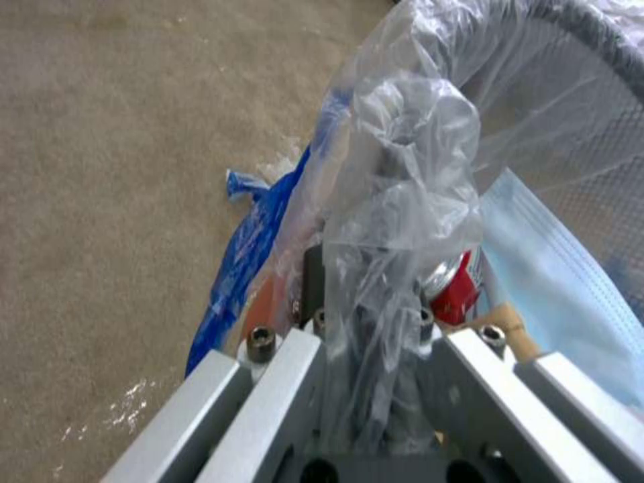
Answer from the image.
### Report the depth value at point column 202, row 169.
23.6 inches

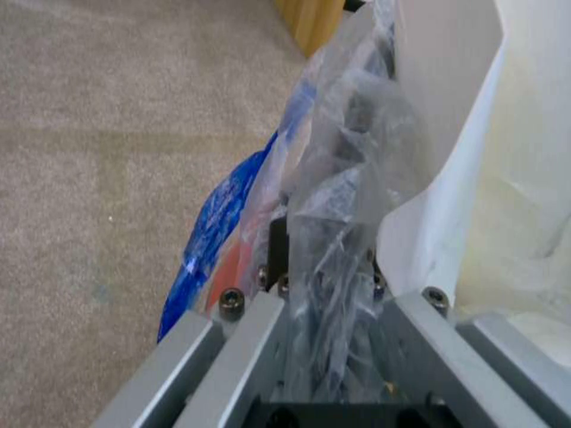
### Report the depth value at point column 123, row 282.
14.8 inches

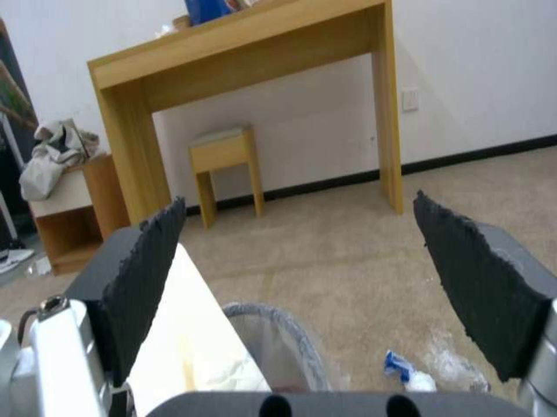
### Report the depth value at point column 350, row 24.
58.1 inches

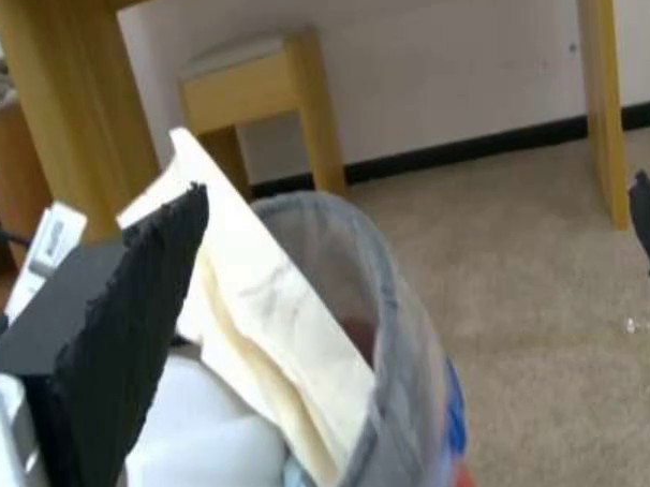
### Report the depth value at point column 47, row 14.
56.0 inches

